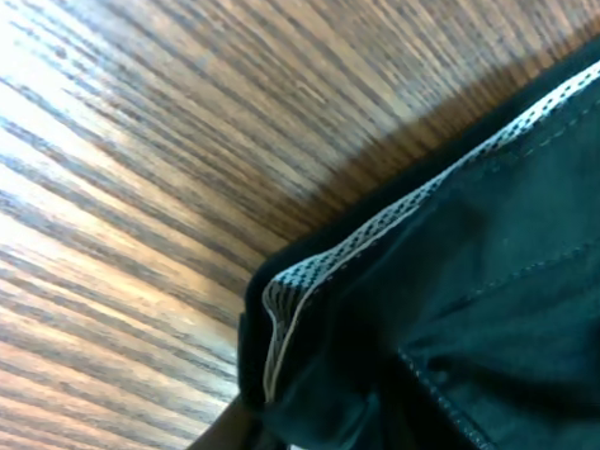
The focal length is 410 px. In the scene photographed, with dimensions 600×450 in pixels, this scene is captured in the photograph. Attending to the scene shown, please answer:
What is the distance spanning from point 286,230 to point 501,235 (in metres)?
0.043

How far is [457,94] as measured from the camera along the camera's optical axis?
2.62 inches

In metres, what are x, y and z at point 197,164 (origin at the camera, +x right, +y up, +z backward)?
(-0.016, 0.010, -0.068)

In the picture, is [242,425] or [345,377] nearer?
[242,425]

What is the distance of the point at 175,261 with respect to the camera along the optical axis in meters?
0.078

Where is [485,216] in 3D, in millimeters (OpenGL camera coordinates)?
(36, 2, -76)

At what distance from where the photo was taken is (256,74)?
61 millimetres

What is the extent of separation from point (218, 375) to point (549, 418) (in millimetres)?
97

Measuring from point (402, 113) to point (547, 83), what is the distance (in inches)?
0.96

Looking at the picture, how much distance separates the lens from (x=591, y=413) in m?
0.120

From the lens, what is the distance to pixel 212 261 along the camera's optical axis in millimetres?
79

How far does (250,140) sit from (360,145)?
1.8 centimetres

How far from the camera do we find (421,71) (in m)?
0.064

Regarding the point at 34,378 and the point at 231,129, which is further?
the point at 34,378

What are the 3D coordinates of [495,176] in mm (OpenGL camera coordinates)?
(36, 9, -73)

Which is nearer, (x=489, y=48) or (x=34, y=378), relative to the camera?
(x=489, y=48)

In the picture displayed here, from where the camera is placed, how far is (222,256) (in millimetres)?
78

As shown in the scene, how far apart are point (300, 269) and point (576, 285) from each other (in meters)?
0.066

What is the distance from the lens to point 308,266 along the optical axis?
7.5cm

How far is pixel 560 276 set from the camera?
0.287 ft

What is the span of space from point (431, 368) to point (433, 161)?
0.171 ft
